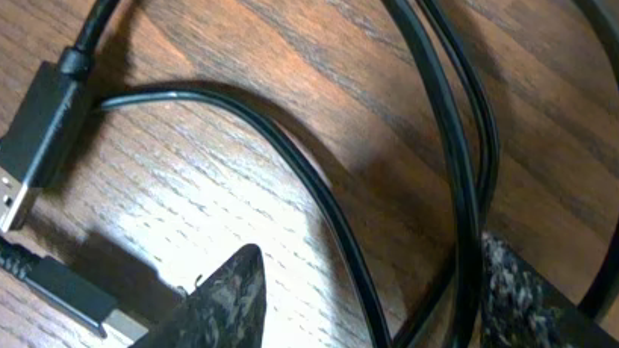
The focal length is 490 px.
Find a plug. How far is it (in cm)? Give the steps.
Location: (38, 142)
Opposite edges: (10, 125), (67, 154)
Size in the image = √((67 - 10)² + (154 - 125)²) = 64 px
True size ≈ 1.5 cm
Depth = focal length · true size / size in the image = 490 · 1.5 / 64 = 11.5 cm
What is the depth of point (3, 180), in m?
0.119
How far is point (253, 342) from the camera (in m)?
0.087
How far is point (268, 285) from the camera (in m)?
0.122
